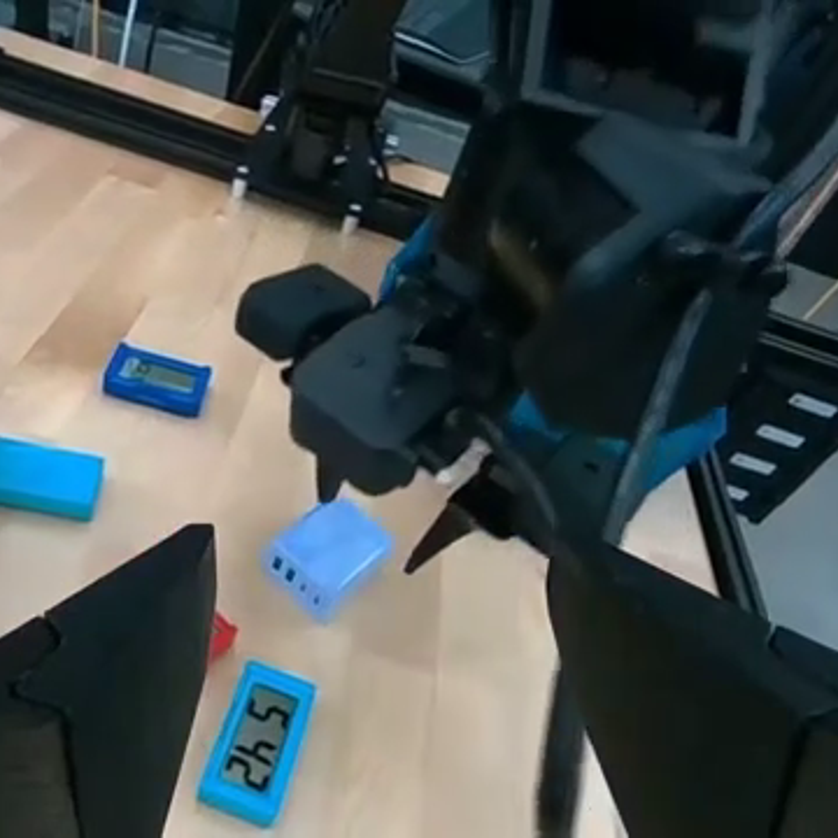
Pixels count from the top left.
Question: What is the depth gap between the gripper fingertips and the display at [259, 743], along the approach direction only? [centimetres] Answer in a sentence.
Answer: Only counting the approach direction, the display at [259, 743] is forward of the fingertip plane by 16.5 centimetres.

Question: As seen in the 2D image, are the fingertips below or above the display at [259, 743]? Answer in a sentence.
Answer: In the 2D image, the fingertips are above the display at [259, 743].

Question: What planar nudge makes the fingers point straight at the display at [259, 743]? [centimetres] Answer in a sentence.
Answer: Centering the claw on the display at [259, 743] means moving it 3.3 centimetres left and 18.7 centimetres down.

